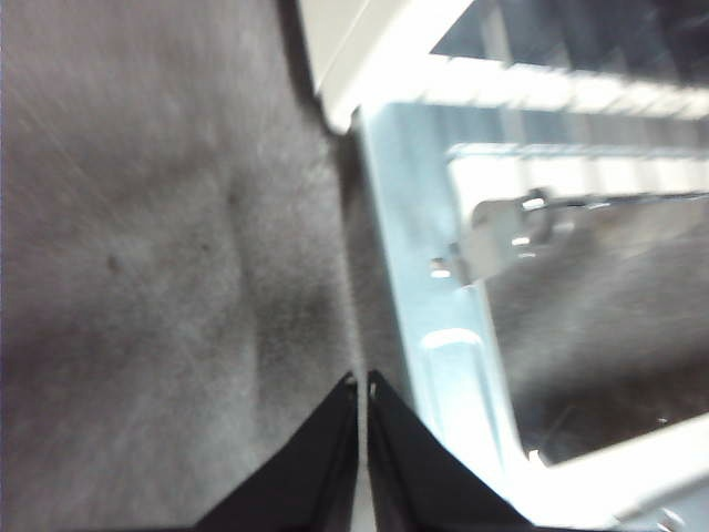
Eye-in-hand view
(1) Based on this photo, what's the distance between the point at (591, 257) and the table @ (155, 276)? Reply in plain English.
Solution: The Euclidean distance from the point at (591, 257) to the table @ (155, 276) measures 19.3 cm.
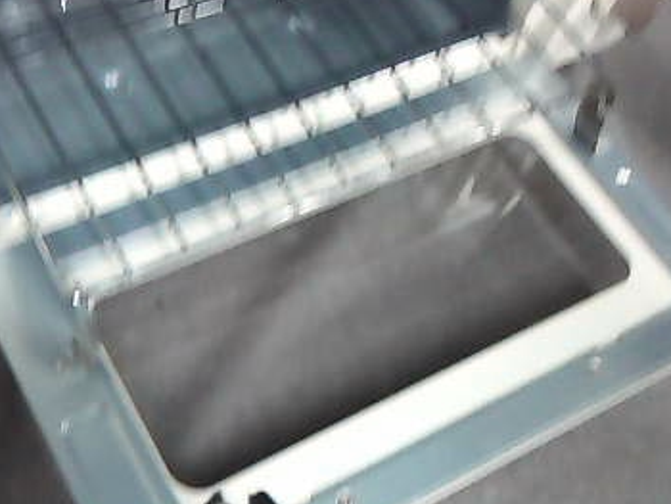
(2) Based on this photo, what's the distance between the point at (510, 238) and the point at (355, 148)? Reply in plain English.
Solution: The Euclidean distance from the point at (510, 238) to the point at (355, 148) measures 9.5 cm.
